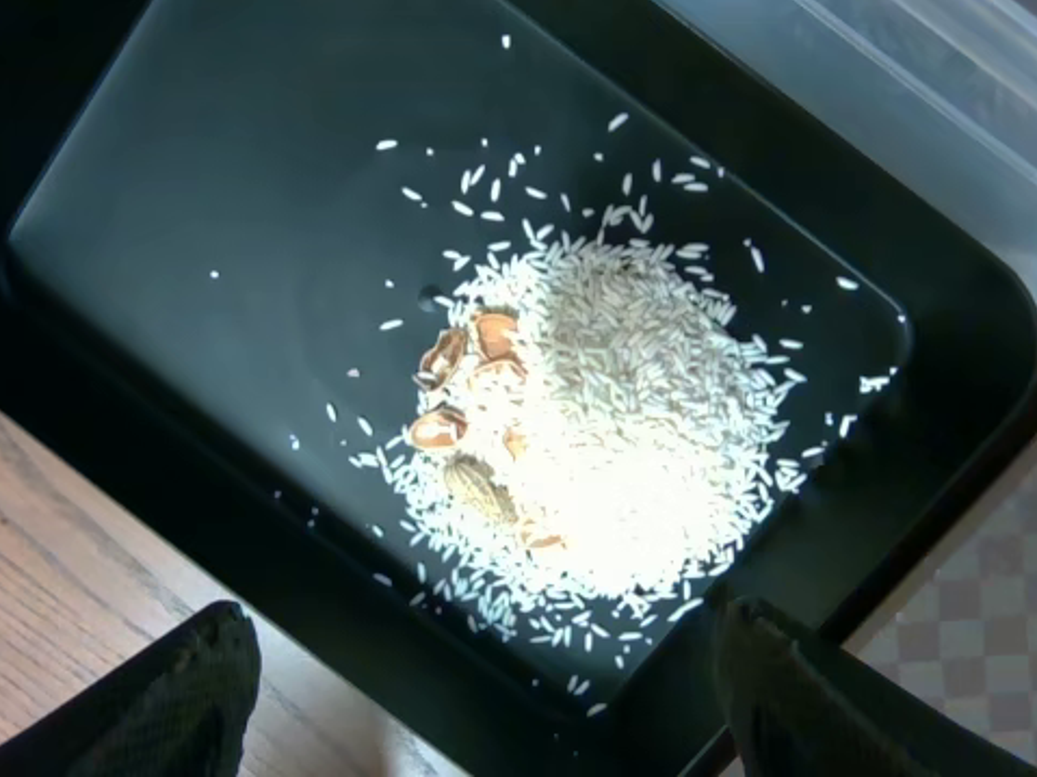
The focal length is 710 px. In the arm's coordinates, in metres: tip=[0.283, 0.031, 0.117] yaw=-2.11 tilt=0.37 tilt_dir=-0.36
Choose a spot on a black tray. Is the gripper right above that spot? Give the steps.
Black tray: pixel (33, 260)
Going straight down, the gripper lands at: (503, 463)
Error right in the image ≈ -0.155 m
Error up in the image ≈ 0.061 m
Image right, in the arm's axes = (cos(yaw), sin(yaw)) = (cos(-2.11), sin(-2.11)) = (-0.513, -0.858)
Image up, in the arm's axes = (-sin(yaw), cos(yaw)) = (0.858, -0.513)
Move = error right · image right + error up · image up = -0.155 · (-0.513, -0.858) + 0.061 · (0.858, -0.513) = (0.132, 0.102) m
New position = tip + move = (0.283, 0.031) + (0.132, 0.102) = (0.415, 0.133) m
Distance to move = √(0.132² + 0.102²) = 0.167 m
Lined up (within 0.02 m)? 0.167 ≥ 0.02, so no
